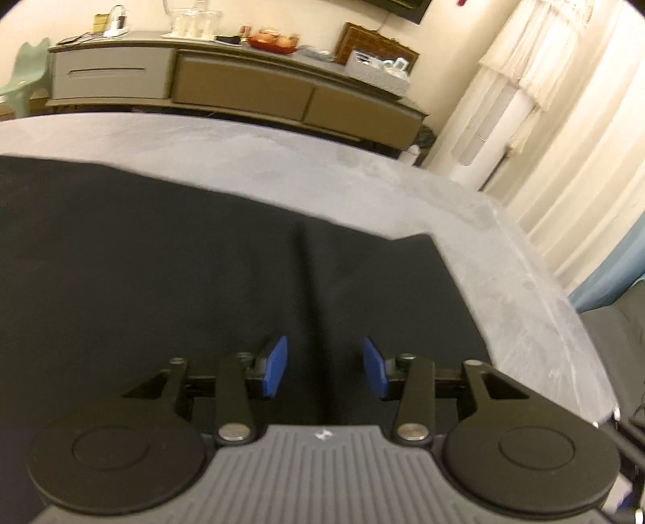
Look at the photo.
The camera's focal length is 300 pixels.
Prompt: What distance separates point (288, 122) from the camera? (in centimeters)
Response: 111.8

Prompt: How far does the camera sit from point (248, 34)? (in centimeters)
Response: 99.5

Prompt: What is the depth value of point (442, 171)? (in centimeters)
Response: 152.2

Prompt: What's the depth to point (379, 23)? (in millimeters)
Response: 1109

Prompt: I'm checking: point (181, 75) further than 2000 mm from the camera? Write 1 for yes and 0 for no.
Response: 0

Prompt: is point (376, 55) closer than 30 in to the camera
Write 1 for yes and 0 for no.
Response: 0

